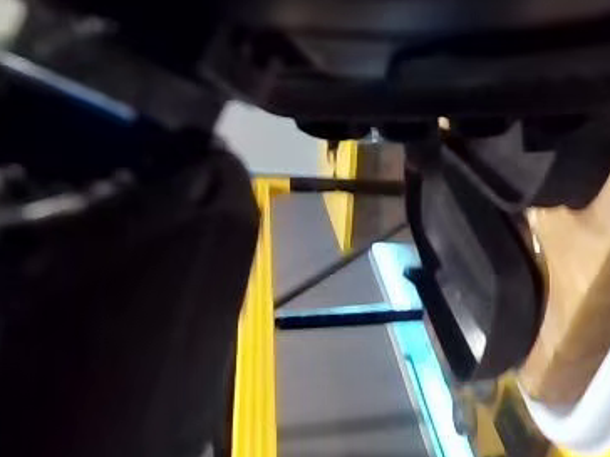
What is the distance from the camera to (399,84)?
0.065 m

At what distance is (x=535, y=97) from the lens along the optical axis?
0.216 ft

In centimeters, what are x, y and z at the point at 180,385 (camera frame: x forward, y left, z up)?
(7.2, 1.6, -2.1)

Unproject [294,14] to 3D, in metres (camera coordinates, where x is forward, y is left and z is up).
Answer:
(0.055, 0.001, 0.023)

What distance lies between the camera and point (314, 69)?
0.214 feet

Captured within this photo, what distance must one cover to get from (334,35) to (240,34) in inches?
0.41

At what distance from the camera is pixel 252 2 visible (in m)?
0.055

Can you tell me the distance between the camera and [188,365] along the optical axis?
7.3cm

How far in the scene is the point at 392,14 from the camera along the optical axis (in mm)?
54

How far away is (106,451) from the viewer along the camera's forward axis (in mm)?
65

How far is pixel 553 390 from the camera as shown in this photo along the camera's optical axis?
0.316 metres

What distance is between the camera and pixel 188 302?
0.068m

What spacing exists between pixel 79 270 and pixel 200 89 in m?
0.024

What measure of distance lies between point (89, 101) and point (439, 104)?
4.3 centimetres

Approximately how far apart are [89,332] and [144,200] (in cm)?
1.5

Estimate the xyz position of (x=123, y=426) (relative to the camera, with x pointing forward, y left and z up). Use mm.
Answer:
(66, 22, -24)
